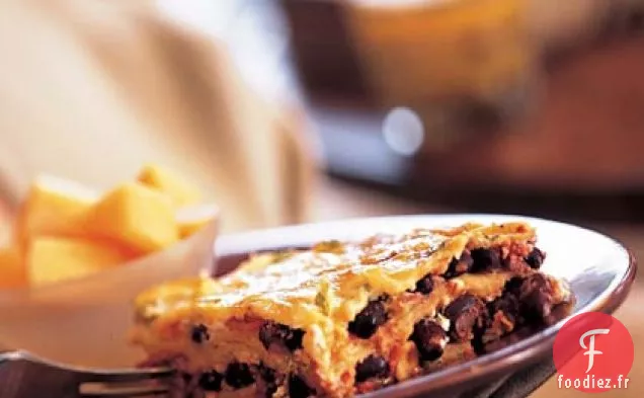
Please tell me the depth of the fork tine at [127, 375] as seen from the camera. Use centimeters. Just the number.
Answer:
45.1
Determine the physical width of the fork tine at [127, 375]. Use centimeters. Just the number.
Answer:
0.4
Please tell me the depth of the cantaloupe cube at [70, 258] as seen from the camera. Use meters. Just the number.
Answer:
0.504
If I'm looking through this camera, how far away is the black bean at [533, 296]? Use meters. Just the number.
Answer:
0.396
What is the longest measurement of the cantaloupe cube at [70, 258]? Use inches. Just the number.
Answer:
1.3
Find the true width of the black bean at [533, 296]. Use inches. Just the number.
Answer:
0.4
